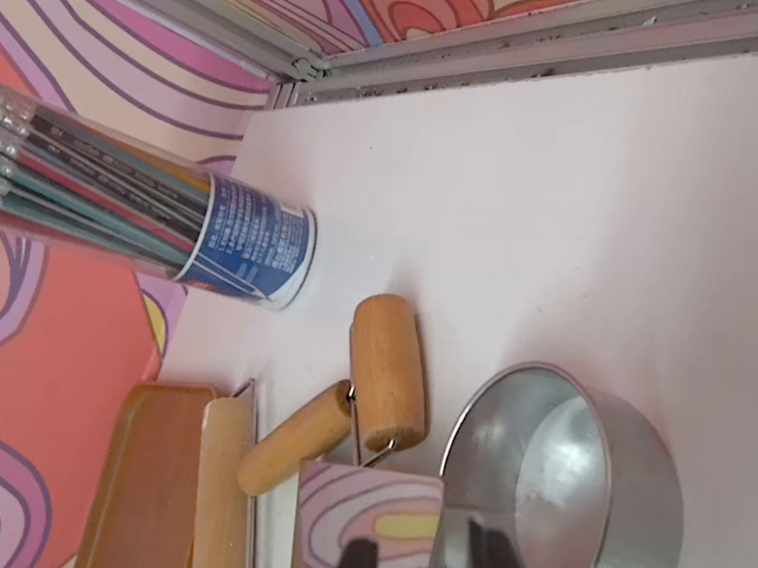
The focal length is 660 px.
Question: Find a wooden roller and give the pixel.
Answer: [387, 366]

